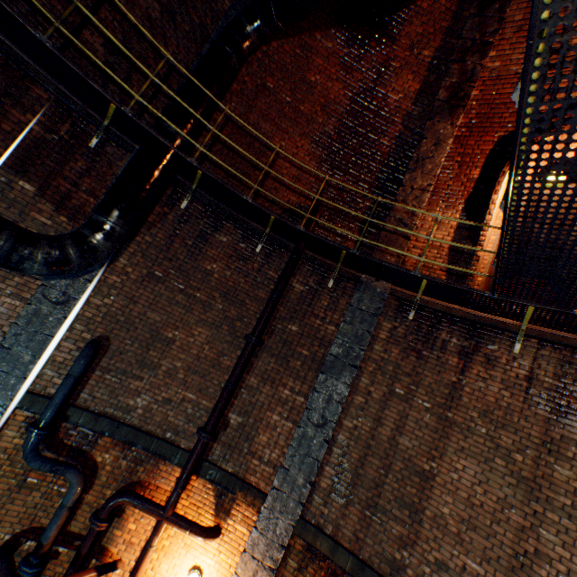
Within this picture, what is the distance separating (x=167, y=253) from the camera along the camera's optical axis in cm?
612

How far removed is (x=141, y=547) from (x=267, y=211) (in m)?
6.82

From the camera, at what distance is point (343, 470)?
5531mm

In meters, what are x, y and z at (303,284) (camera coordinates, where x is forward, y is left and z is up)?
(6.70, -0.35, 0.09)

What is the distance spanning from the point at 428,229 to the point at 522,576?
5.99 metres

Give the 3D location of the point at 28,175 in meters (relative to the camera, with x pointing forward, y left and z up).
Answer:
(4.90, 4.42, 1.92)

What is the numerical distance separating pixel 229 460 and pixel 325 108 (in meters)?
8.07

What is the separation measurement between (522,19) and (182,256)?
8229 mm

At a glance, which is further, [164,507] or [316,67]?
[316,67]

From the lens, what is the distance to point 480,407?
16.9 ft

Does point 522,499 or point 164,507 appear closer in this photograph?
point 522,499

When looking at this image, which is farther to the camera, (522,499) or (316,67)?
(316,67)

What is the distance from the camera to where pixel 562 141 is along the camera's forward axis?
2281mm

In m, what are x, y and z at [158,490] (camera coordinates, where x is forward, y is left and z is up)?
(5.62, 2.54, -3.94)

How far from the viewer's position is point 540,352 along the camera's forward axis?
507cm

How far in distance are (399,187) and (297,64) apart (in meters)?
3.64

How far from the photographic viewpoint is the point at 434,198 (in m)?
6.63

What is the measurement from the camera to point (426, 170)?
6.54 metres

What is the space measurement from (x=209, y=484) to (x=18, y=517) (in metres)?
3.22

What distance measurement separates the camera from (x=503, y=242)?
361 cm

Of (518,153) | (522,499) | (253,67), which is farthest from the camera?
(253,67)

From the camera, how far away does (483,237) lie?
5973mm

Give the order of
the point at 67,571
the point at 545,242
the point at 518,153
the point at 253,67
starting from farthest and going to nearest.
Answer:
the point at 253,67 > the point at 67,571 > the point at 545,242 > the point at 518,153
